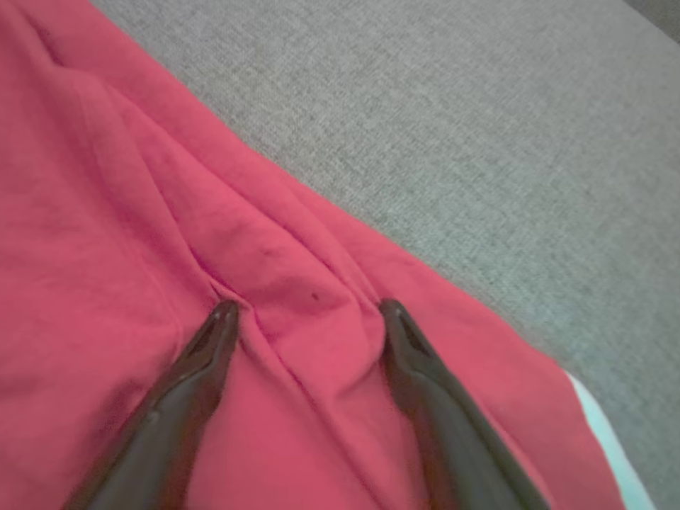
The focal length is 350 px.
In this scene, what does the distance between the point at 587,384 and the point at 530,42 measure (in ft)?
0.435

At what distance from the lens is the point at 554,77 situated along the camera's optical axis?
149 mm

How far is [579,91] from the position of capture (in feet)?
0.489

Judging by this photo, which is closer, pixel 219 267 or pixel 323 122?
pixel 219 267

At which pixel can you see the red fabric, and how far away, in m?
[61,213], 0.087 m

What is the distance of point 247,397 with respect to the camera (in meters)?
0.082

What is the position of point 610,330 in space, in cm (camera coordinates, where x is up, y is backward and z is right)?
(-2.4, -11.6, 8.5)

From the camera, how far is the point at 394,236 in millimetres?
112

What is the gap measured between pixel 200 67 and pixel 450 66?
9.0 centimetres

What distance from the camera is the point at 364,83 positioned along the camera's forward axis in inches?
5.06

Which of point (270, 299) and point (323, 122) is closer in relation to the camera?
point (270, 299)

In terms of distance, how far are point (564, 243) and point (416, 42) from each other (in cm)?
9.0

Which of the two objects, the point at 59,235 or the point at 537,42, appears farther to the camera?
the point at 537,42

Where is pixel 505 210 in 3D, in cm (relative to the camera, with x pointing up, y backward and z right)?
(1.4, -12.2, 5.4)

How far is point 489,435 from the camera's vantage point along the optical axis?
0.065 metres

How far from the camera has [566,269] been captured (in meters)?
0.119

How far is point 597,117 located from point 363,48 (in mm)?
94

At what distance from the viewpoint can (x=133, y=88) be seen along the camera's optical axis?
10.2 cm
